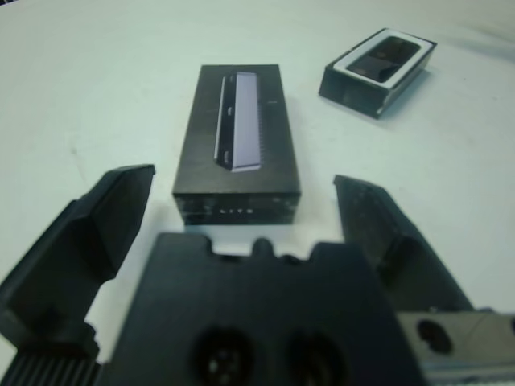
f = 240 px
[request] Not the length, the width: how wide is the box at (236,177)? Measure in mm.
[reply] 52 mm
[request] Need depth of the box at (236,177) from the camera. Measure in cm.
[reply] 10.1 cm
